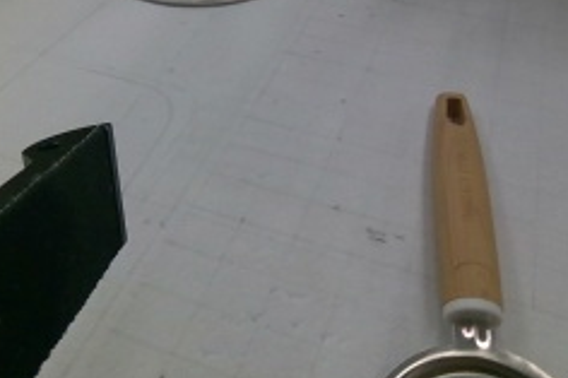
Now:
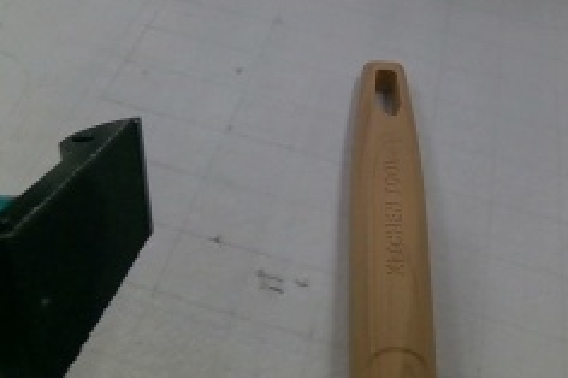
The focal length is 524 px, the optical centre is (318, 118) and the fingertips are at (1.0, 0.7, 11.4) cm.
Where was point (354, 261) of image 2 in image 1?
[438, 216]
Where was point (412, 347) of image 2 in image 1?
[483, 263]
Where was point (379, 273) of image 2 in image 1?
[456, 220]
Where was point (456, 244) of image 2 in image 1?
[512, 218]
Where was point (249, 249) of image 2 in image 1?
[359, 214]
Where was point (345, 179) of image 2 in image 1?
[426, 172]
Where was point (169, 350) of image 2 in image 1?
[308, 273]
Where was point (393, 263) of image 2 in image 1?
[466, 214]
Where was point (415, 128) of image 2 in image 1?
[477, 138]
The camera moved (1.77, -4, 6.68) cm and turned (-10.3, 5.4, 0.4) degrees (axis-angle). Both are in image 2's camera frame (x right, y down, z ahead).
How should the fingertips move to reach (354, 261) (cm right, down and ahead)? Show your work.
In image 1: (438, 216)
Lens distortion: small
Without the rotation = (438, 216) rotated by (10.3, -5.4, -0.4) degrees = (386, 119)
Shift in y = 119 - 261 = -142 px
Pixels from centre = 119 - 118 = 1 px
Depth = (focal length × move down - pixels from centre × move ahead) / shift = (524 × (-4) - 1 × 6.68) / (-142) = (-2096 - 6.68) / (-142) = -2102.68 / (-142) = 14.8 cm
Right of the camera = (x - centre x) × depth / focal length = (354 - 318) × 14.8 / 524 = 1.0 cm
Down from the camera = (y - centre y) × depth / focal length = (261 - 118) × 14.8 / 524 = 4.0 cm
Offset = (right, down, depth) - fingertips = (1.0, 4.0, 14.8) - (1.0, 0.7, 11.4) = (0.0, 3.3, 3.4) cm
Would closing now pinch that exact spot? no
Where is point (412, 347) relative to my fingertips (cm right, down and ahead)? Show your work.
In image 1: (483, 263)
Lens distortion: small
Without the rotation = (483, 263) rotated by (10.3, -5.4, -0.4) degrees = (426, 162)
Shift in y = 162 - 347 = -185 px
Pixels from centre = 162 - 118 = 44 px
Depth = (focal length × move down - pixels from centre × move ahead) / shift = (524 × (-4) - 44 × 6.68) / (-185) = (-2096 - 293.92) / (-185) = -2389.92 / (-185) = 12.9 cm
Right of the camera = (x - centre x) × depth / focal length = (412 - 318) × 12.9 / 524 = 2.3 cm
Down from the camera = (y - centre y) × depth / focal length = (347 - 118) × 12.9 / 524 = 5.6 cm
Offset = (right, down, depth) - fingertips = (2.3, 5.6, 12.9) - (1.0, 0.7, 11.4) = (1.3, 4.9, 1.5) cm
Would closing now pinch that exact spot? no
